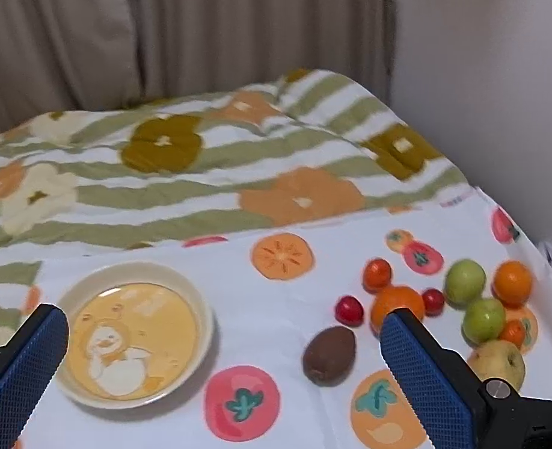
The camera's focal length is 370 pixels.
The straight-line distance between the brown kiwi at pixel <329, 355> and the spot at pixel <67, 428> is 10.9 in.
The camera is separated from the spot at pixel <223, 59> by 52.5 in.
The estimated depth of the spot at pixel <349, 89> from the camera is 45.4 in.
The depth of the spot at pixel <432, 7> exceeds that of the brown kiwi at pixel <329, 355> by 28.2 in.
